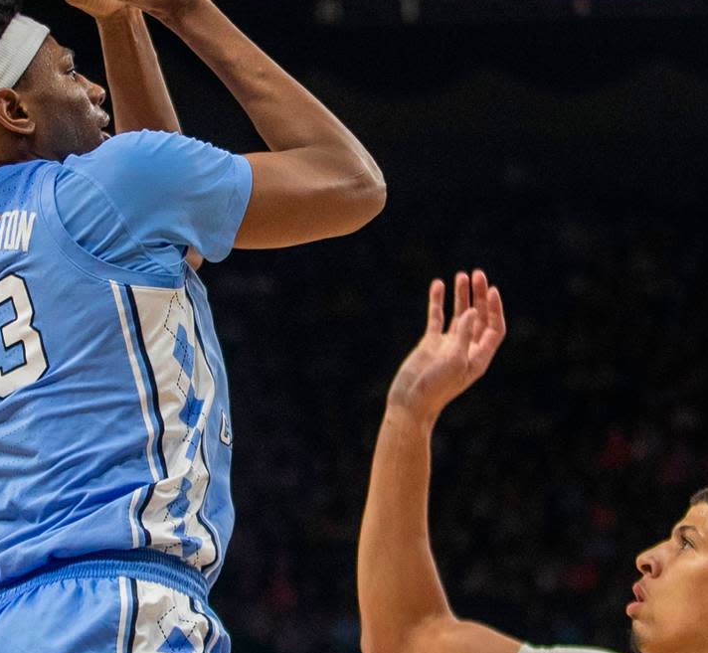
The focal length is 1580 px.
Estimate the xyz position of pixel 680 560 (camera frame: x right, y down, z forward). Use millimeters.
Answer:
(613, 438, 2984)

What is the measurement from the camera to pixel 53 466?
7.82ft

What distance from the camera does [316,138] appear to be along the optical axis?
259 cm

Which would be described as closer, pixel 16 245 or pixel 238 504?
pixel 16 245

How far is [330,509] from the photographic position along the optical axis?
13.2 m

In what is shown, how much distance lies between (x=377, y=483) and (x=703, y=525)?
2.07 ft

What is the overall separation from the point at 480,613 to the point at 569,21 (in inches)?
207

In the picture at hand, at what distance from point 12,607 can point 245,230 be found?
0.69 metres

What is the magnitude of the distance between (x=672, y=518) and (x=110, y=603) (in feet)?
36.6

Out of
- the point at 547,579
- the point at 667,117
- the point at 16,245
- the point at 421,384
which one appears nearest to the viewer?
the point at 16,245

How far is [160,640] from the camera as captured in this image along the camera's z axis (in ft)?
7.47

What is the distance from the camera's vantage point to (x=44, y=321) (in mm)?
2428

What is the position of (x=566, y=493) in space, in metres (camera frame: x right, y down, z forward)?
(1.81, 1.43, 13.57)

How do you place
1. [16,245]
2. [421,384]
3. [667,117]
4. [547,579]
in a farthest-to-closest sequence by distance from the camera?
[667,117] > [547,579] > [421,384] > [16,245]

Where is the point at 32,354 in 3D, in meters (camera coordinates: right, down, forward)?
(-0.50, 0.04, 2.44)

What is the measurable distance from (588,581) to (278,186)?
1028cm

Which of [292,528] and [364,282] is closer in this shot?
[292,528]

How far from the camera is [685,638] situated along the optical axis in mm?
2916

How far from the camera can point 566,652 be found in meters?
3.17

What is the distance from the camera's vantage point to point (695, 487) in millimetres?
13461

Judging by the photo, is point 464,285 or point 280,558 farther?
point 280,558

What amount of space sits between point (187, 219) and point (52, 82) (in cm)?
39

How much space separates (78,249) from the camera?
7.92 feet
